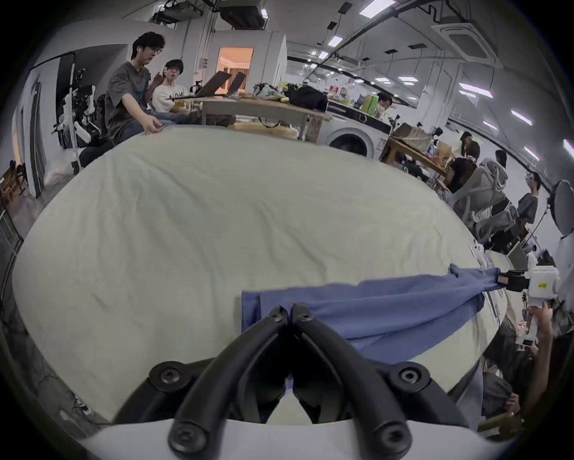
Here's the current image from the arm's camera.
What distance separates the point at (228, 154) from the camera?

I'd estimate 50.1 cm.

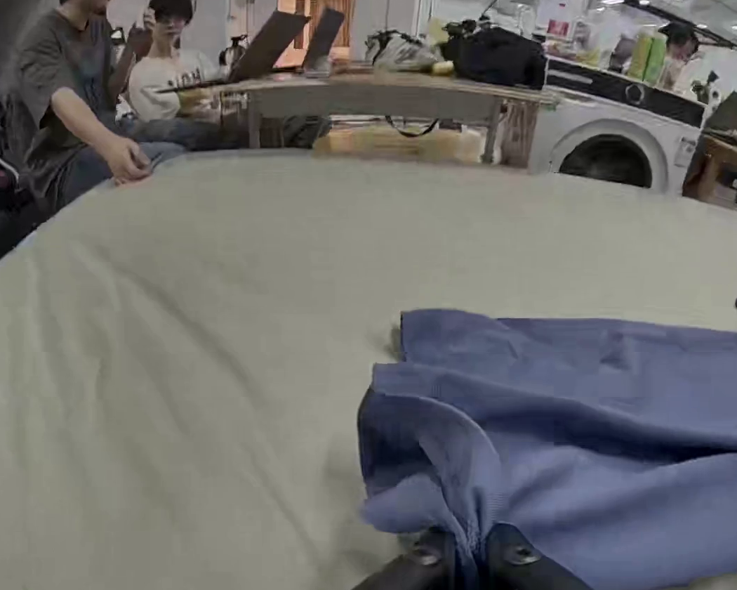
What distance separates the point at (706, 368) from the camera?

I'd estimate 26.8 cm.

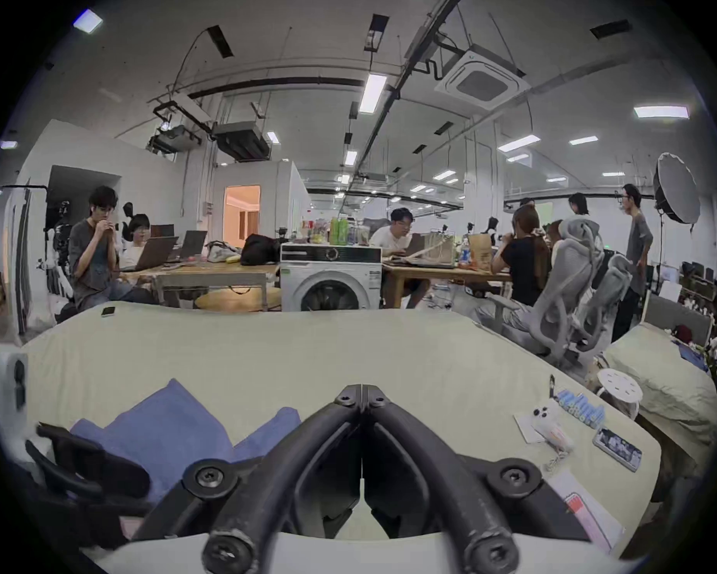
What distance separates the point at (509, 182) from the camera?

I'd estimate 641.8 cm.

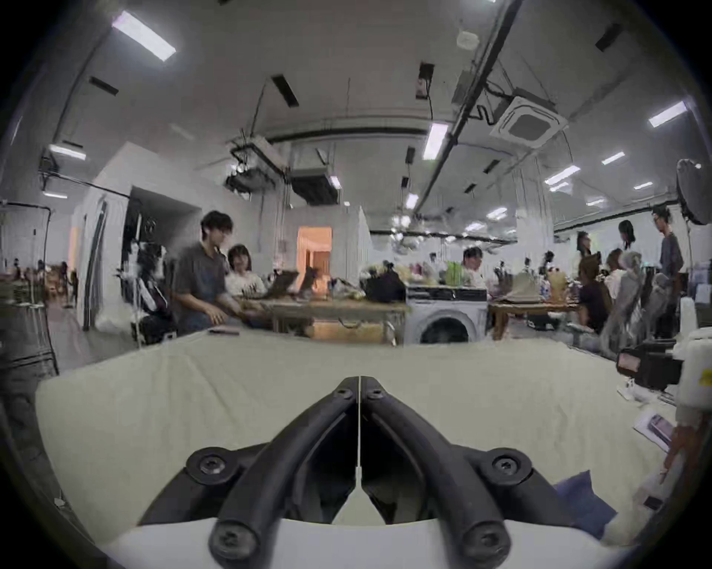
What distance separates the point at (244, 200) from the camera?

I'd estimate 528.0 cm.

